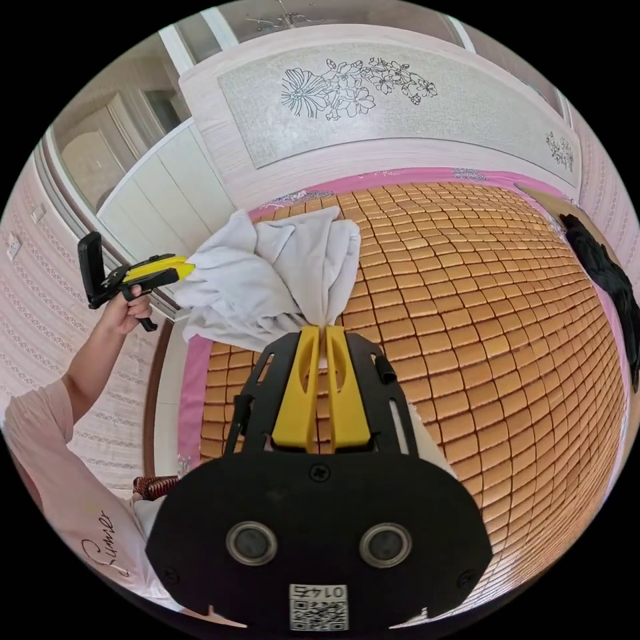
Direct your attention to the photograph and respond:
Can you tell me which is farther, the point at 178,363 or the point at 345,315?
the point at 178,363

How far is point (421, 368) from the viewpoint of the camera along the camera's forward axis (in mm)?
171

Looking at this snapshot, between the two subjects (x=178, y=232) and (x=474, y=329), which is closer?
(x=474, y=329)

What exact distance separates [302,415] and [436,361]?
0.164 metres

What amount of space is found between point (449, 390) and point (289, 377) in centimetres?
16.5

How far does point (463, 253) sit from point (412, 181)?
288mm

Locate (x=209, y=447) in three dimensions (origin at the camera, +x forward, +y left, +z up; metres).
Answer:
(0.179, 0.139, -0.150)

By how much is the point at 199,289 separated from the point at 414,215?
375 mm

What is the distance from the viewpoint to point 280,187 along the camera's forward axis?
434mm

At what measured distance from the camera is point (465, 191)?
30.0 cm

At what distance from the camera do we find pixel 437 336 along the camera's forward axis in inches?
7.16

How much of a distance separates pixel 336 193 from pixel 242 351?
1.336ft

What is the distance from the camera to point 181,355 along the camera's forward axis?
996 mm

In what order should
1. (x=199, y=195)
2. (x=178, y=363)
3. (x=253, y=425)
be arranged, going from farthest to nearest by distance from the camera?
(x=178, y=363), (x=199, y=195), (x=253, y=425)

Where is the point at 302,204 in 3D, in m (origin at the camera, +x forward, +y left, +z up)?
(0.389, 0.044, 0.287)

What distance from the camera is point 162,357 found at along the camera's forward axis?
3.258 ft

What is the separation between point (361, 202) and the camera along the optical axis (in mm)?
341

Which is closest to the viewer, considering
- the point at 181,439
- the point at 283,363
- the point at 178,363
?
the point at 283,363

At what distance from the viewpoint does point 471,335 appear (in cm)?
17.1

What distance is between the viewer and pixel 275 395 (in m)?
0.072

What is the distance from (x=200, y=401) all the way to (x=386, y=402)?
0.253 metres

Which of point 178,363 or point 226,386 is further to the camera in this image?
point 178,363

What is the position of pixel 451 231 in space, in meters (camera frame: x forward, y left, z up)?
(0.247, -0.220, 0.158)
